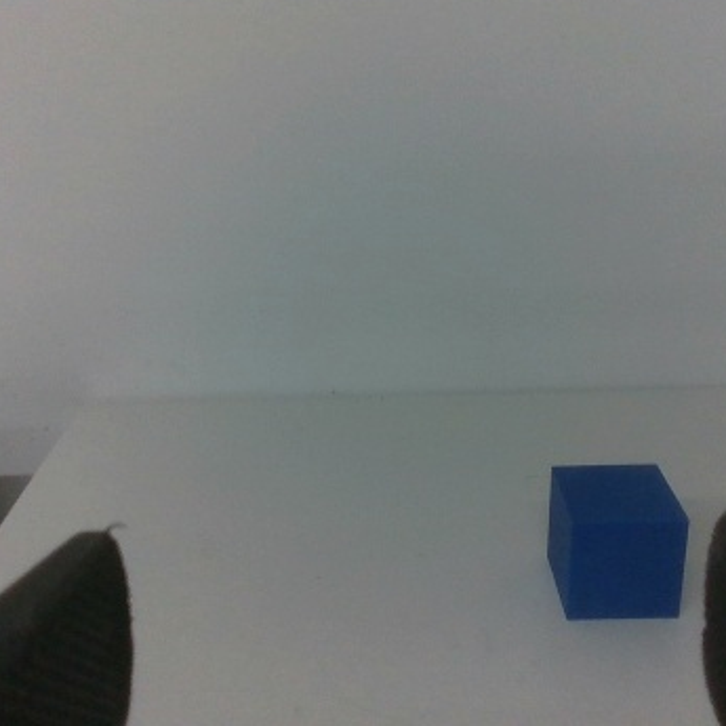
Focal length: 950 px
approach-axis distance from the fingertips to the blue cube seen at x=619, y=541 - 10.0in.
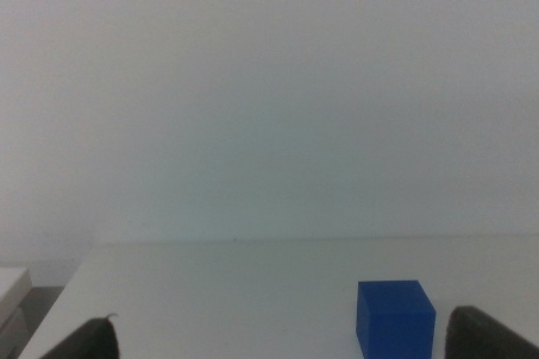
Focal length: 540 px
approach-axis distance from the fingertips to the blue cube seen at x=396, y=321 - 10.0in.
